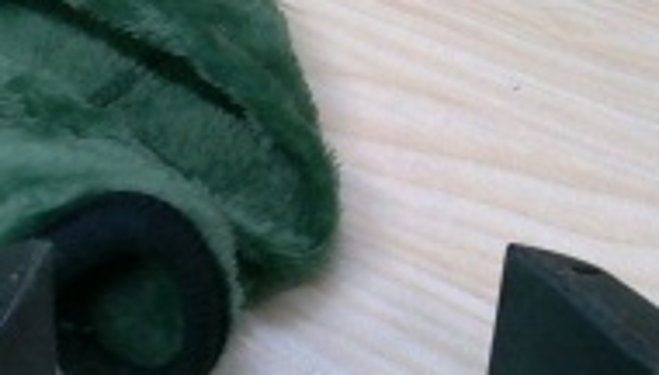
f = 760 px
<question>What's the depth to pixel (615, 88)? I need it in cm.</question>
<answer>23.3 centimeters</answer>
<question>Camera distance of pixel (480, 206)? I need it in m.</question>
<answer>0.204 meters</answer>
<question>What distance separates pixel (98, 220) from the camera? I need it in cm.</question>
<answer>12.8 centimeters</answer>
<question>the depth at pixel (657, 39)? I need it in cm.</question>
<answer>24.7 centimeters</answer>
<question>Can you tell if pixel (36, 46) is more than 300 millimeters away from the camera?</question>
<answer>Nope</answer>
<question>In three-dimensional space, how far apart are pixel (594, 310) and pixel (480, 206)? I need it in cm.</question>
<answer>12.0 centimeters</answer>
